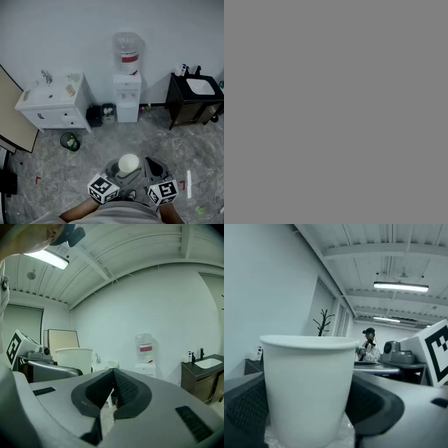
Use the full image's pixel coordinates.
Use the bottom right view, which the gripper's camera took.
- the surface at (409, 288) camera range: 2.25 m
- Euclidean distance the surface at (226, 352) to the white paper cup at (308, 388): 1.32 m
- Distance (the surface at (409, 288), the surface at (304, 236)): 2.32 m
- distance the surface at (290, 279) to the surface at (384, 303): 3.84 m
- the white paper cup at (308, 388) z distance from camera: 0.06 m
